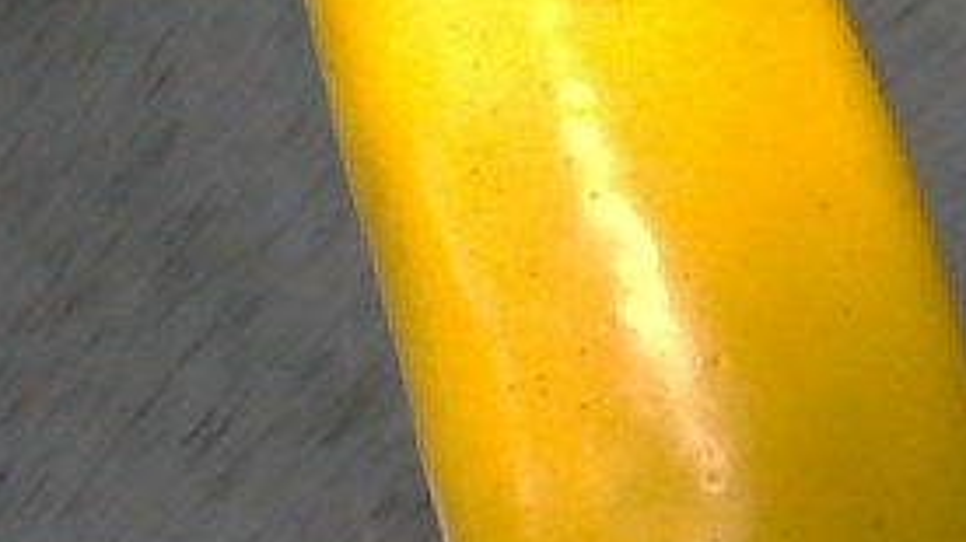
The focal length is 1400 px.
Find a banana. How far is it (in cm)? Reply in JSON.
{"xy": [708, 456], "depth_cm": 7.5}
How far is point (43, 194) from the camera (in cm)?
17.3
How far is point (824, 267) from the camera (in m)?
0.079
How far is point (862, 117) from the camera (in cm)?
8.6
